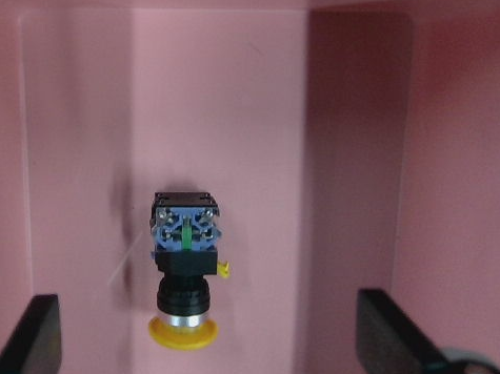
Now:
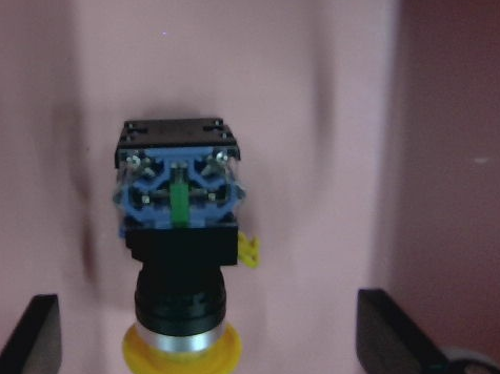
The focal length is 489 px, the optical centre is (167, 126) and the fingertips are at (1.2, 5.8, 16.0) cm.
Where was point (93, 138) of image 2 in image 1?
[136, 201]
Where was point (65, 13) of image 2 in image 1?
[128, 133]
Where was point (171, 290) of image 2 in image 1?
[179, 288]
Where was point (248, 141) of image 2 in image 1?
[224, 206]
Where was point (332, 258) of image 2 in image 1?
[273, 280]
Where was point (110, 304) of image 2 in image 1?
[138, 309]
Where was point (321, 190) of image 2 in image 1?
[265, 237]
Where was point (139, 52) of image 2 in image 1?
[165, 155]
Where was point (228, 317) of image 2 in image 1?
[210, 313]
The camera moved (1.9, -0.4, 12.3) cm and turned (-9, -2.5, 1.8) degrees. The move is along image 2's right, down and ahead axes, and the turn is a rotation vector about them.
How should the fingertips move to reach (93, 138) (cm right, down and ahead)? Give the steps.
Same point in image 1: (136, 201)
Lens distortion: small
Corrected for the turn = (136, 201) rotated by (9, 2.5, -1.8) degrees = (159, 124)
Disparity in x = 159 - 93 = 66 px
Pixels from centre = 159 - 167 = -8 px
Depth = (focal length · move right - pixels from centre · move ahead) / disparity = (489 · 1.9 - (-8) · 12.3) / 66 = (929.1 - (-98.4)) / 66 = 1027.5 / 66 = 15.6 cm
Right of the camera = (x - centre x) · depth / focal length = (93 - 167) · 15.6 / 489 = -2.4 cm
Down from the camera = (y - centre y) · depth / focal length = (138 - 126) · 15.6 / 489 = 0.4 cm
Offset = (right, down, depth) - fingertips = (-2.4, 0.4, 15.6) - (1.2, 5.8, 16.0) = (-3.6, -5.4, -0.4) cm
Is that point where the fingertips would close? no
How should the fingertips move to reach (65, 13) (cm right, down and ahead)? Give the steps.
Same point in image 1: (128, 133)
Lens distortion: small
Corrected for the turn = (128, 133) rotated by (9, 2.5, -1.8) degrees = (148, 57)
Disparity in x = 148 - 65 = 83 px
Pixels from centre = 148 - 167 = -19 px
Depth = (focal length · move right - pixels from centre · move ahead) / disparity = (489 · 1.9 - (-19) · 12.3) / 83 = (929.1 - (-233.7)) / 83 = 1162.8 / 83 = 14.0 cm
Right of the camera = (x - centre x) · depth / focal length = (65 - 167) · 14.0 / 489 = -2.9 cm
Down from the camera = (y - centre y) · depth / focal length = (13 - 126) · 14.0 / 489 = -3.2 cm
Offset = (right, down, depth) - fingertips = (-2.9, -3.2, 14.0) - (1.2, 5.8, 16.0) = (-4.1, -9.0, -2.0) cm
Is that point where the fingertips would close? no
